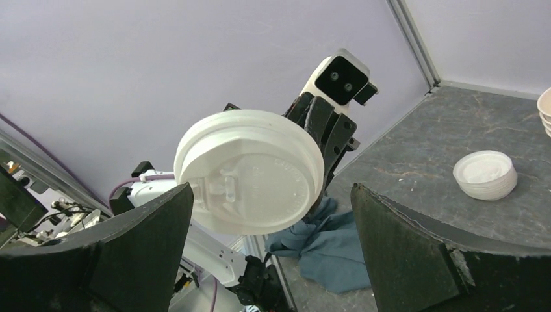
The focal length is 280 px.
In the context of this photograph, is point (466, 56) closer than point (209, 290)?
Yes

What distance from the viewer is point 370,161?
81.5 cm

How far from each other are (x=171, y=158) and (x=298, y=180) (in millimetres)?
723

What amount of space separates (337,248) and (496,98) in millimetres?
536

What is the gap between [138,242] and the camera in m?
0.090

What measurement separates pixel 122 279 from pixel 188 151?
0.272 ft

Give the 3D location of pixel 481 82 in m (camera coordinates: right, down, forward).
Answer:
(0.557, -0.201, 0.749)

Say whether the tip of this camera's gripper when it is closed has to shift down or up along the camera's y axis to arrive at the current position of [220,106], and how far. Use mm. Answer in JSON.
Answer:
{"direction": "up", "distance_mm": 159}

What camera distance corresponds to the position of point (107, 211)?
31.53 inches

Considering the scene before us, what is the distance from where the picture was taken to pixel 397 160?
2.462ft

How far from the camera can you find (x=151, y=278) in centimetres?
10.0

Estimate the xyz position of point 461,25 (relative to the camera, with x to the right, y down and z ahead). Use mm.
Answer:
(457, -321, 680)

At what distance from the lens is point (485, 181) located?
51.2cm

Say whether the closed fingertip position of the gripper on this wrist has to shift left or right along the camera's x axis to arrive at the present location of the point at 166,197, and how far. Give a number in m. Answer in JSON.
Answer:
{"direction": "left", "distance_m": 0.043}

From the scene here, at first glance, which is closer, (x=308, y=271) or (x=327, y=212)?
(x=308, y=271)

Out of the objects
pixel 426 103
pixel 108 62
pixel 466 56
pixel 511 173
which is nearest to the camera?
pixel 511 173

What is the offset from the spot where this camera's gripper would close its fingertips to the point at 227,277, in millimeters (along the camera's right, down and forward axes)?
(-97, 238, 440)

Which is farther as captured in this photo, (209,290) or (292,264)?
(209,290)

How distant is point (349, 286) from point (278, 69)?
0.575m

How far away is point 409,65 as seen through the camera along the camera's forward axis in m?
0.884

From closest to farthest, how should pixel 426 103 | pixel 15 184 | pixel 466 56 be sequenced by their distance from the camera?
pixel 15 184, pixel 466 56, pixel 426 103

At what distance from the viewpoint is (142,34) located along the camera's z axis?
677 mm

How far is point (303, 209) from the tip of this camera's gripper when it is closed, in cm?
3.0

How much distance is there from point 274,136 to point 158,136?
712 millimetres

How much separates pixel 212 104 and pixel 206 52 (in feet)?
0.448

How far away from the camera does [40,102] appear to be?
2.226 feet

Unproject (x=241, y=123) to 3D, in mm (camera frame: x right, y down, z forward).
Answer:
(-17, -17, 145)
